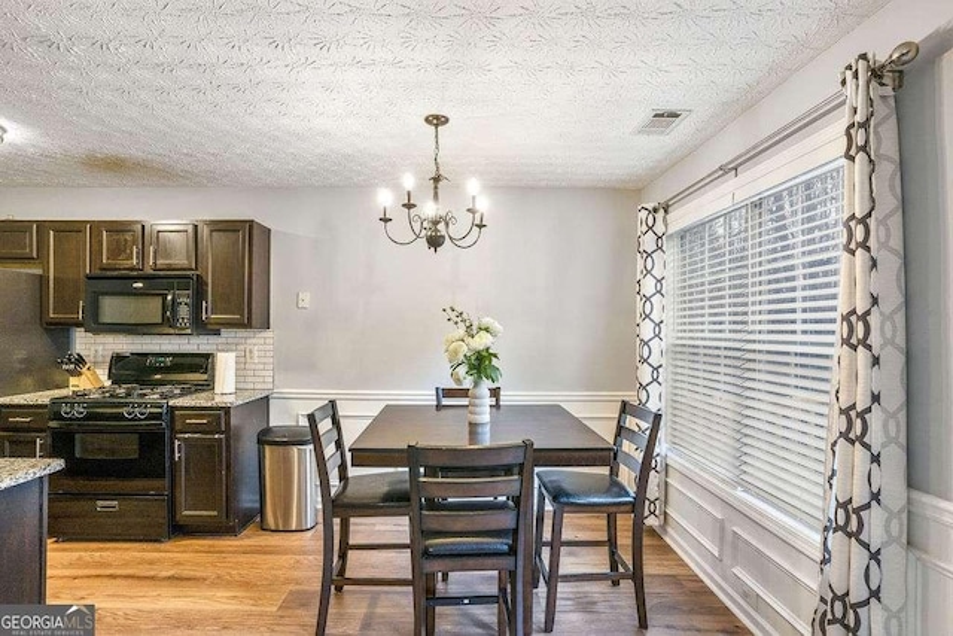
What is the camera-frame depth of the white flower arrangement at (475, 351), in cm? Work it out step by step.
Edges: (459, 309), (459, 385)
Physical size across the line of sight: about 36.0 cm
Apparent size = 385 - 309 = 76 px
Focal length: about 590 px
Depth = focal length * physical size / apparent size = 590 * 36.0 / 76 = 279.5 cm
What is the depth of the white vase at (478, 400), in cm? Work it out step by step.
Edges: (479, 380), (479, 425)
Physical size across the line of sight: about 22.2 cm
Apparent size = 425 - 380 = 45 px
Depth = focal length * physical size / apparent size = 590 * 22.2 / 45 = 291.1 cm
